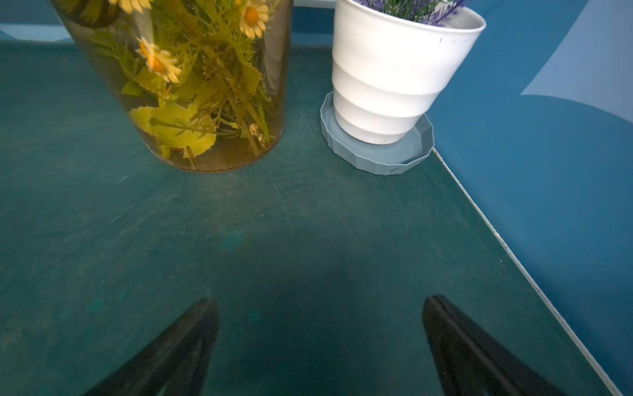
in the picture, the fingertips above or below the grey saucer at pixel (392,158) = below
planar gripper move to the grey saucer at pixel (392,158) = 8.4 cm to the right; 0.7 cm up
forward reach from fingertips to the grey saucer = 18.7 cm
